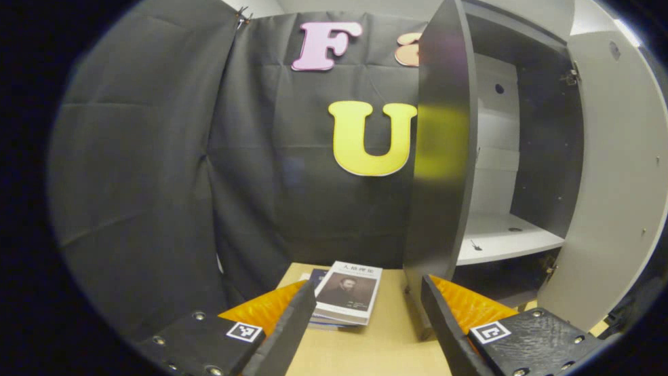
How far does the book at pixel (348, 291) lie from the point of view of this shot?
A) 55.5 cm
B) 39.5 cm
A) 55.5 cm
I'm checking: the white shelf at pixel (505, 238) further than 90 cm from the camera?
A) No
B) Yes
A) No
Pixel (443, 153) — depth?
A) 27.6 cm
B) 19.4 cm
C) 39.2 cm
C) 39.2 cm
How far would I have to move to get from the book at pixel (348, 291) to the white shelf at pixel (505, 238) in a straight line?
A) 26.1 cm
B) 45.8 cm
B) 45.8 cm
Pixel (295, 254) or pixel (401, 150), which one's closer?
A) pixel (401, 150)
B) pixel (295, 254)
A) pixel (401, 150)
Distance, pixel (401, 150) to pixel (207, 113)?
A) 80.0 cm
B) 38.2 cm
A) 80.0 cm
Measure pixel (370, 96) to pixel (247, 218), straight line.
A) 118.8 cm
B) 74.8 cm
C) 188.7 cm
B) 74.8 cm
